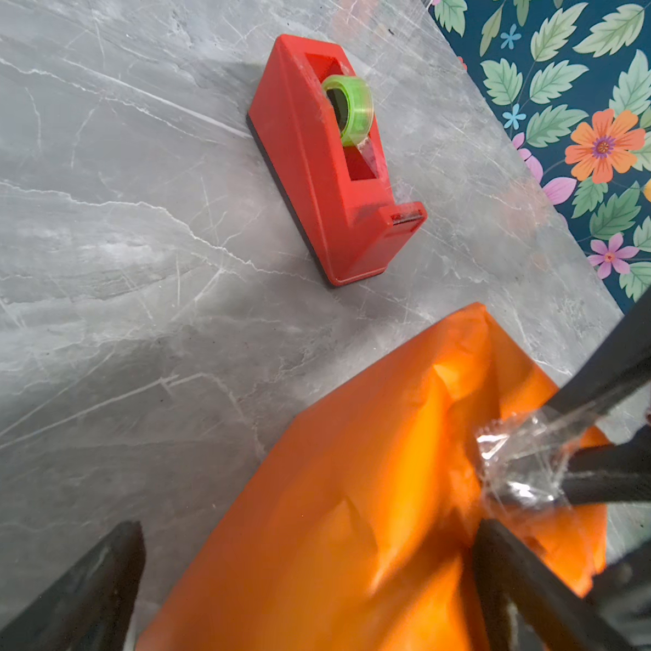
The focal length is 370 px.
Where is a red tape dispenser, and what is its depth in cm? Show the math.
Position in the image: (311, 117)
Edge pixels: (277, 181), (378, 131)
Apparent size = sqrt((378 - 277)^2 + (181 - 131)^2) = 113 px
Real size ≈ 7.9 cm
Depth = focal length * real size / apparent size = 370 * 7.9 / 113 = 25.9 cm
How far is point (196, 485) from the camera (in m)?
0.18
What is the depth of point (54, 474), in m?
0.16
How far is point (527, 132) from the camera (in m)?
0.58
